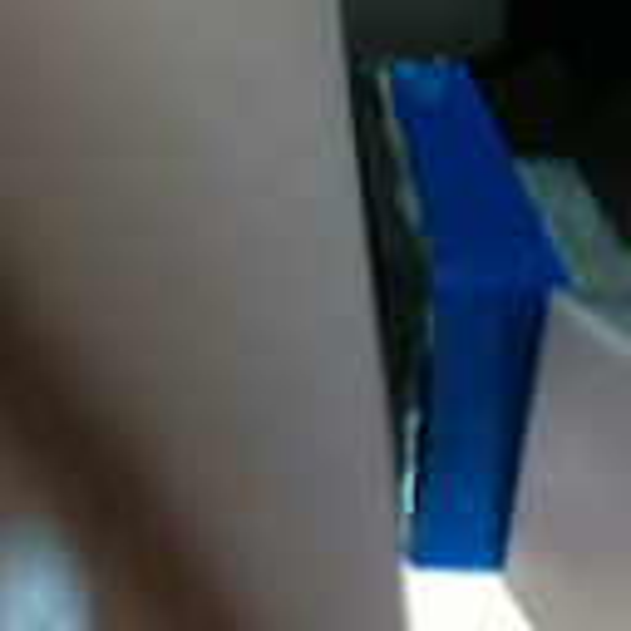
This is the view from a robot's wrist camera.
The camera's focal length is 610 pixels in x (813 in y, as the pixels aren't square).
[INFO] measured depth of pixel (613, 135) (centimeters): 58.5
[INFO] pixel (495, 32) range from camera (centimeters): 55.0
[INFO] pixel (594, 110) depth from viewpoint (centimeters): 57.7
